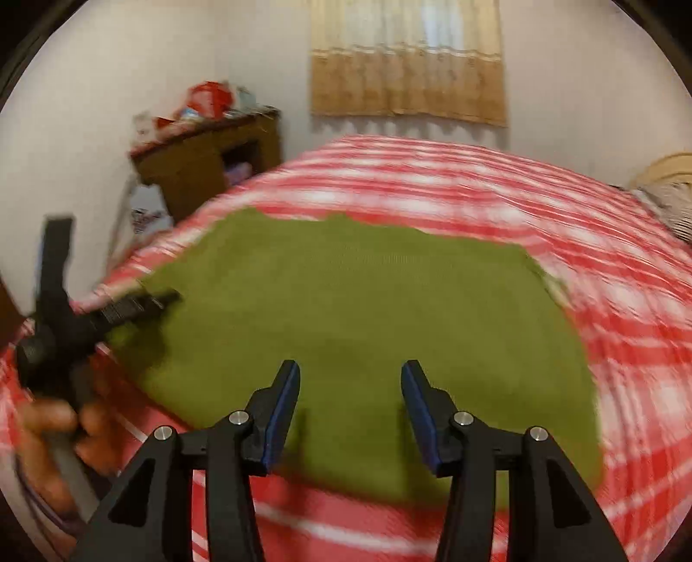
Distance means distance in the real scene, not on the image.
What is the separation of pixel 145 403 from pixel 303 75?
233.8 cm

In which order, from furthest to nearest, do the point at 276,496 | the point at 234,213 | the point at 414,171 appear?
the point at 414,171, the point at 234,213, the point at 276,496

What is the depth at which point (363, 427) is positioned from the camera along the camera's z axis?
0.130 m

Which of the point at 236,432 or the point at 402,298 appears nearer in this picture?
the point at 236,432

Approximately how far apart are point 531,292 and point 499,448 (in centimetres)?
18.8

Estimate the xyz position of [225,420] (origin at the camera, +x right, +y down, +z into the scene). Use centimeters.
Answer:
(-3.8, 3.9, 7.1)

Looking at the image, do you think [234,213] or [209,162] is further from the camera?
[209,162]

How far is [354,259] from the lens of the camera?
0.255 meters

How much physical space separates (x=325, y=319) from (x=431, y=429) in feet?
0.426

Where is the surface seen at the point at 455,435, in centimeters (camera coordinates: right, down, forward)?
(3.3, 4.2, 6.8)

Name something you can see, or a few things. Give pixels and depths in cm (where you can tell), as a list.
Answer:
- red plaid bed cover (626, 302)
- green knit sweater (368, 294): 21.3 cm
- brown wooden desk (203, 159): 124.4 cm

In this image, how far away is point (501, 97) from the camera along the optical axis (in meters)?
1.227

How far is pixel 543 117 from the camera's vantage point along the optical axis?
1207mm

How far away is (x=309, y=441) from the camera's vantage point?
5.00 inches

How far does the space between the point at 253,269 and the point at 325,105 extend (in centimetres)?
202.9

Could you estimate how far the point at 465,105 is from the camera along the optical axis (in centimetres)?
137.4

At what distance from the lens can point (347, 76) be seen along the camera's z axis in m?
1.461

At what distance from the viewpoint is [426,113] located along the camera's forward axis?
4.935 feet
